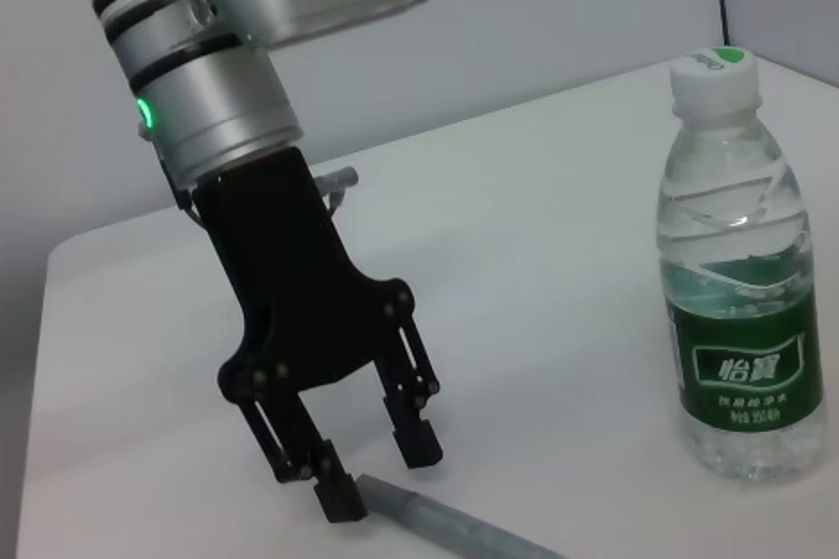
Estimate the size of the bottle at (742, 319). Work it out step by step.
Physical size ≈ 17.8 cm
Edges: (714, 50), (759, 479)
Size in pixels = √((759 − 714)² + (479 − 50)²) = 431 px
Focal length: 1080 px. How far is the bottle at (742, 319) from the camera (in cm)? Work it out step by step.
Depth = focal length × physical size / size in pixels = 1080 × 17.8 / 431 = 44.6 cm
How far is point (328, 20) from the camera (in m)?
0.392
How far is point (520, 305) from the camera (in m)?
0.621
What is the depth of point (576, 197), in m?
0.739
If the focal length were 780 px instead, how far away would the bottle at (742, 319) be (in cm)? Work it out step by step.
Depth = focal length × physical size / size in pixels = 780 × 17.8 / 431 = 32.2 cm
